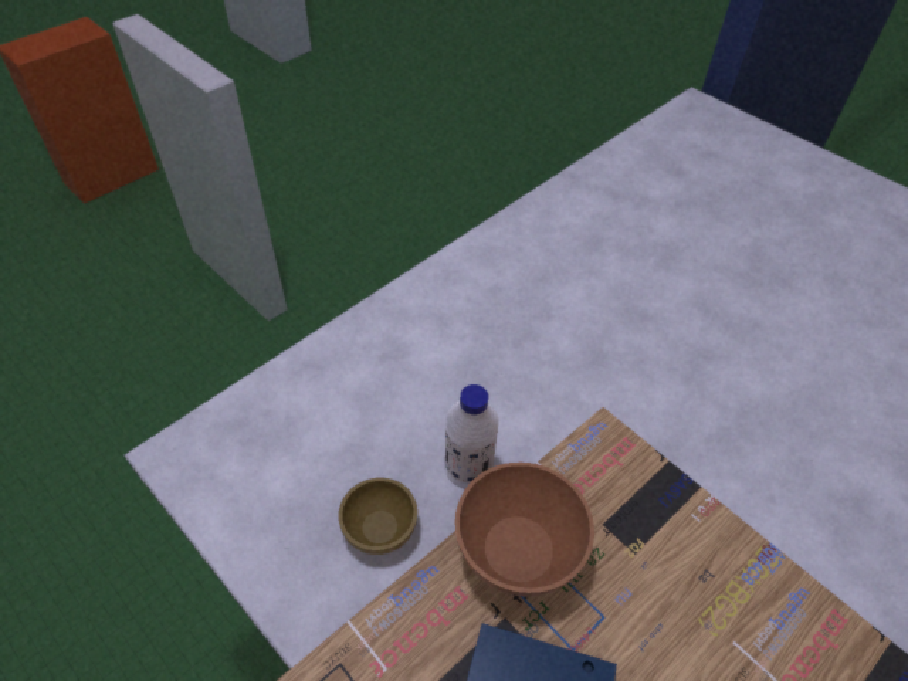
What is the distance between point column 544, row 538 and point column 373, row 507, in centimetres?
19.6
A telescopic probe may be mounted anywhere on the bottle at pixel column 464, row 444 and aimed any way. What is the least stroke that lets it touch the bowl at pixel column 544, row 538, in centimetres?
1.8
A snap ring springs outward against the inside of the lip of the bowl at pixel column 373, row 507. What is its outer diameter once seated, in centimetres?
7.7
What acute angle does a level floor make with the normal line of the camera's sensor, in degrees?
50
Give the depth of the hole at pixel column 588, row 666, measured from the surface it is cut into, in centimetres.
1.0
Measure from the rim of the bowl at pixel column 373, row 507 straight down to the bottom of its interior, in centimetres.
3.6
